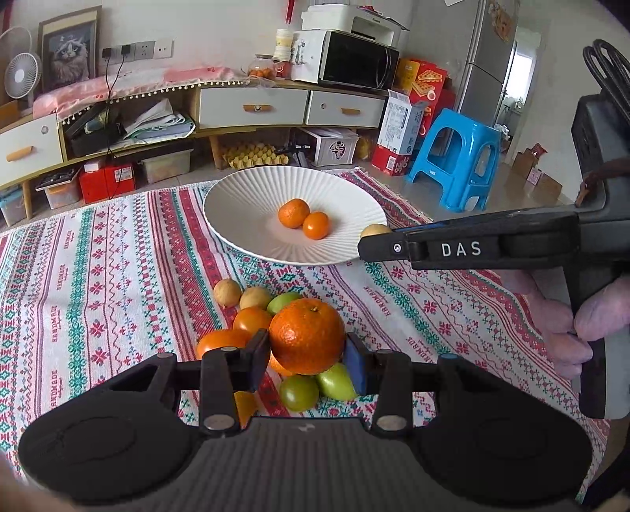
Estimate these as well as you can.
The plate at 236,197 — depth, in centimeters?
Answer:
35.2 cm
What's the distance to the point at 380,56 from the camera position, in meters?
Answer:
1.100 m
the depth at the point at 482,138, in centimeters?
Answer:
109.6 cm
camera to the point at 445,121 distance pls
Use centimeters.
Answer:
120.8 cm
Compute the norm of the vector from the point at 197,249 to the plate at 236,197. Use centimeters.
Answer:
8.7 cm
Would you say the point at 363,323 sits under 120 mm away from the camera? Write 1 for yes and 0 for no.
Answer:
0
